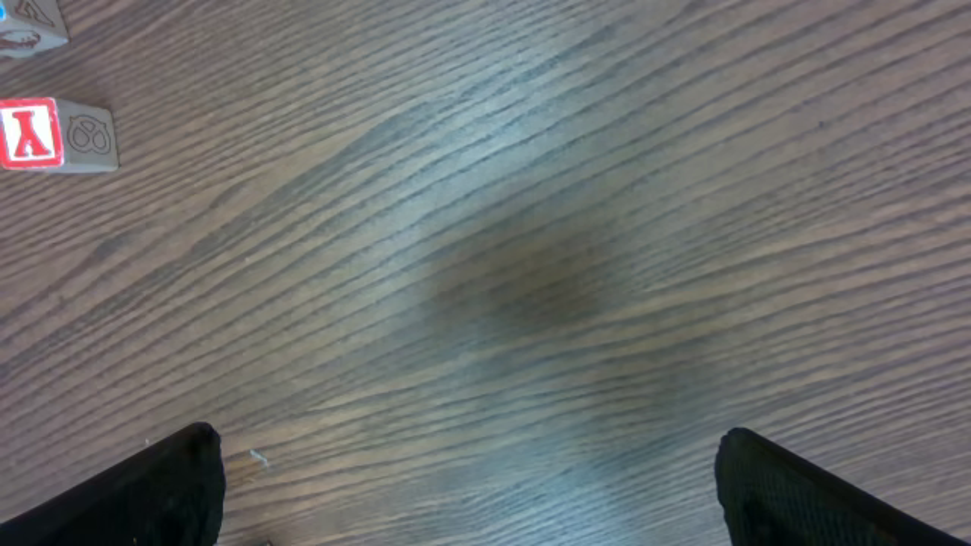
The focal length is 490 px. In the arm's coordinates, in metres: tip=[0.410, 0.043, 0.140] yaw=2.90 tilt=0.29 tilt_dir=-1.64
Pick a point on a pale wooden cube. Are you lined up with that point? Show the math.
Pale wooden cube: pixel (58, 131)
Going straight down, the gripper lands at: (498, 300)
Offset right in the image ≈ -0.194 m
Offset up in the image ≈ 0.078 m
Image right, in the arm's axes = (cos(yaw), sin(yaw)) = (cos(2.90), sin(2.90)) = (-0.971, 0.239)
Image up, in the arm's axes = (-sin(yaw), cos(yaw)) = (-0.239, -0.971)
Move = offset right * image right + offset up * image up = -0.194 * (-0.971, 0.239) + 0.078 * (-0.239, -0.971) = (0.170, -0.122) m
New position = tip + move = (0.410, 0.043) + (0.170, -0.122) = (0.580, -0.079) m
Distance to move = sqrt(0.170^2 + (-0.122)^2) = 0.209 m
Lined up (within 0.02 m)? 0.209 >= 0.02, so no
